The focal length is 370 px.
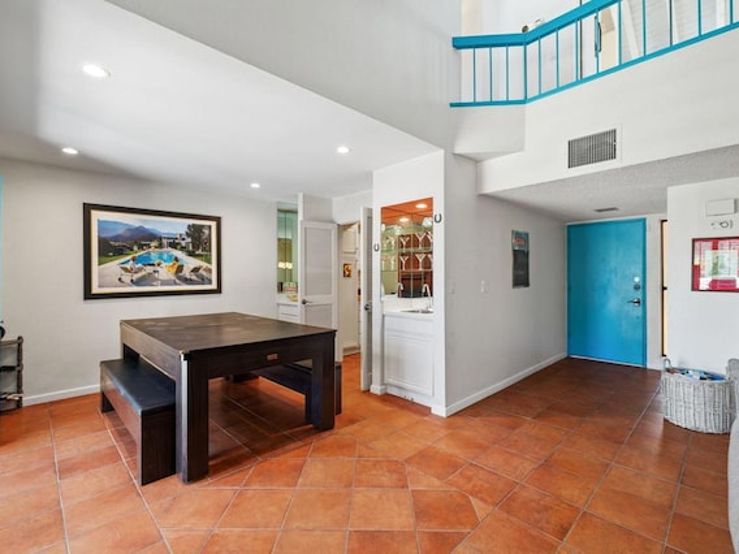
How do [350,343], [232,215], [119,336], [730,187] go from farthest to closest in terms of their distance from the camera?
[350,343] → [232,215] → [119,336] → [730,187]

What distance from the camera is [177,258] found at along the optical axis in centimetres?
459

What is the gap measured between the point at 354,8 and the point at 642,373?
505cm

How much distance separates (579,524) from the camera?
1.86m

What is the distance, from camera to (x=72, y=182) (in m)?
3.89

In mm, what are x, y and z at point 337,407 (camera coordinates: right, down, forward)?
(-286, 1180, 3338)

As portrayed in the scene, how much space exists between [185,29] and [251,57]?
0.33 metres

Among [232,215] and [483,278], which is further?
[232,215]

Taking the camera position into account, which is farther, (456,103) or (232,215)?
(232,215)

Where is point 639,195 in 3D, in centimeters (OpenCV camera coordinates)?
(274, -82, 371)

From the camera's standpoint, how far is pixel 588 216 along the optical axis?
16.2 ft

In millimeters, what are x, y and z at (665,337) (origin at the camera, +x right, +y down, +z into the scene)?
(3821, 782, 4719)

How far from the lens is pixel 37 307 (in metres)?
3.71

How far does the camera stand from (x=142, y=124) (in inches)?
107

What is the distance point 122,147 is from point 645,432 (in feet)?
16.2

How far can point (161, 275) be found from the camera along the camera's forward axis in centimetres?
446

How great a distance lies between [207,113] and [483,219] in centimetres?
265

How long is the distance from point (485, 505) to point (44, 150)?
14.5 ft

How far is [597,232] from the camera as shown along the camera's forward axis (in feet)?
17.2

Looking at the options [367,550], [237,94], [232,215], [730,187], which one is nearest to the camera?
[367,550]

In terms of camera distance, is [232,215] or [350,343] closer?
[232,215]

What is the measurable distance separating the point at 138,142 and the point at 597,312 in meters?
5.83

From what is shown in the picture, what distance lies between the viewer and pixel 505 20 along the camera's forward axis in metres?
5.04
